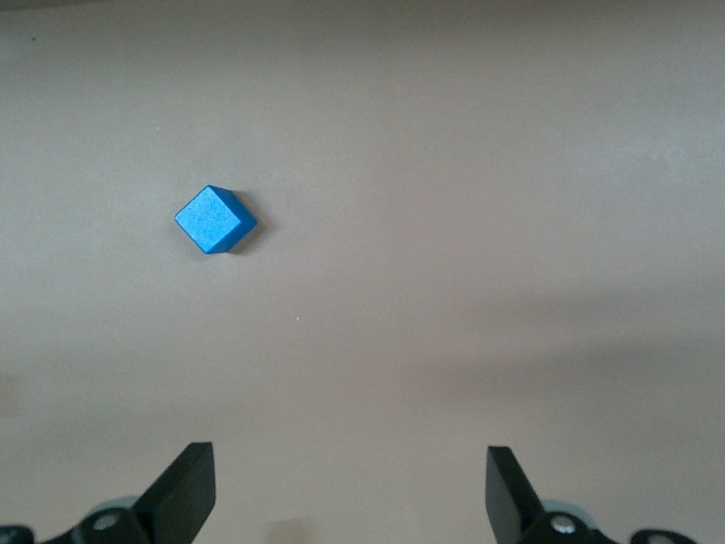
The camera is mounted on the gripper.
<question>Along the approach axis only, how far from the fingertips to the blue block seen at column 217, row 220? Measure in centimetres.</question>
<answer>Around 29.1 centimetres to go.</answer>
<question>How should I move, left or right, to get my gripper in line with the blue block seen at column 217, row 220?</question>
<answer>From what I can see, left.</answer>
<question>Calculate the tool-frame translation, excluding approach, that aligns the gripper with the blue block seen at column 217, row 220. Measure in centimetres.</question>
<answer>Go 14.8 centimetres left and 9.2 centimetres up.</answer>
